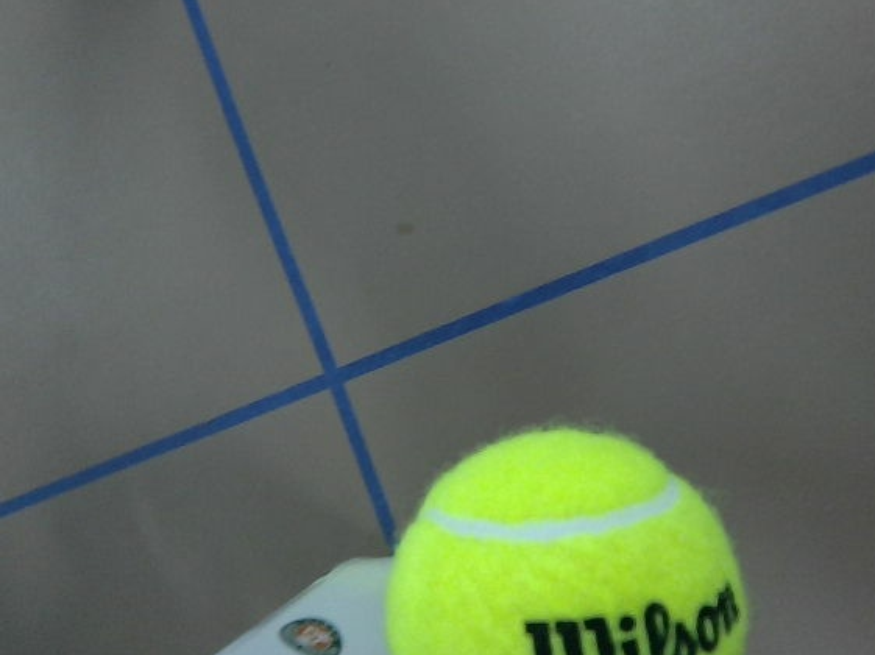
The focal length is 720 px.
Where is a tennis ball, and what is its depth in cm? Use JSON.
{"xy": [559, 559], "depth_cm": 13.6}
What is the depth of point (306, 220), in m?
0.46
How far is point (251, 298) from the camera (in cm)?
46.4
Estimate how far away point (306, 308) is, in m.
0.45
